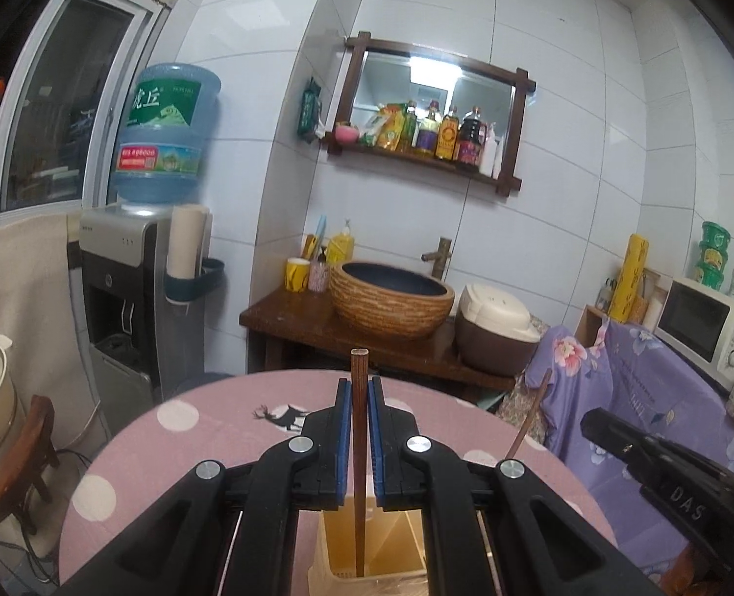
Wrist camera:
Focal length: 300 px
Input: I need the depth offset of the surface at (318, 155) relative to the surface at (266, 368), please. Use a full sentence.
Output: Relative to the camera, the surface at (318, 155) is deeper than the surface at (266, 368) by 8.6 inches.
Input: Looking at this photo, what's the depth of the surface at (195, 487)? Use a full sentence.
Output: The camera sees the surface at (195, 487) at a depth of 2.1 inches.
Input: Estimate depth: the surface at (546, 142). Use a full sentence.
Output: The range from the camera to the surface at (546, 142) is 37.1 inches.
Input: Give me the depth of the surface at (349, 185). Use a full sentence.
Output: The surface at (349, 185) has a depth from the camera of 43.2 inches.
